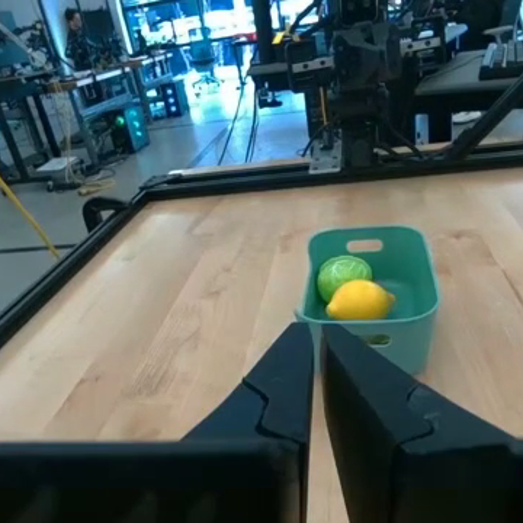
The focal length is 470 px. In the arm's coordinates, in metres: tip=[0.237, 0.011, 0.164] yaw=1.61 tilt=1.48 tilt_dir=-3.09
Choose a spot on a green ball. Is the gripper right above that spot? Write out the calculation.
Green ball: at (343, 273)
Spot straight below the gripper: below the picture
Error right in the picture ≈ 0.032 m
Error up in the picture ≈ 0.275 m
Picture right, in the arm's axes = (cos(yaw), sin(yaw)) = (cos(1.61), sin(1.61)) = (-0.039, 0.999)
Picture up, in the arm's axes = (-sin(yaw), cos(yaw)) = (-0.999, -0.039)
Move = error right * picture right + error up * picture up = 0.032 * (-0.039, 0.999) + 0.275 * (-0.999, -0.039) = (-0.276, 0.021) m
Target = tip + move = (0.237, 0.011) + (-0.276, 0.021) = (-0.039, 0.032) m
Distance to move = sqrt((-0.276)^2 + 0.021^2) = 0.277 m
Lined up (within 0.02 m)? 0.277 >= 0.02, so no
